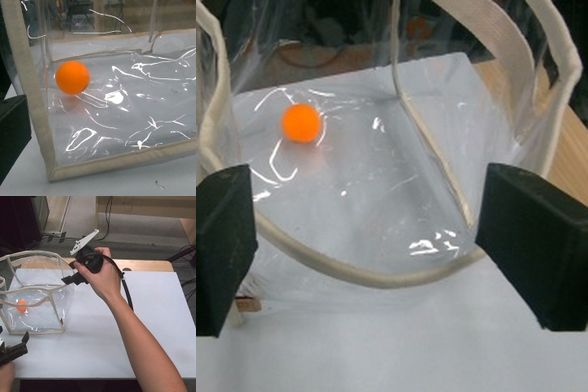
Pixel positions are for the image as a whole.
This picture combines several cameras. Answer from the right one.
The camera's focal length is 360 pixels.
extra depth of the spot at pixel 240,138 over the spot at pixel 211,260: 307 millimeters
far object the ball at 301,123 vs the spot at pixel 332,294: the ball at 301,123
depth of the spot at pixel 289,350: 283 millimeters
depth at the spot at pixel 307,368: 279 millimeters
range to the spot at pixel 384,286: 116 millimeters
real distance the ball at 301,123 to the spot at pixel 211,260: 309 millimeters
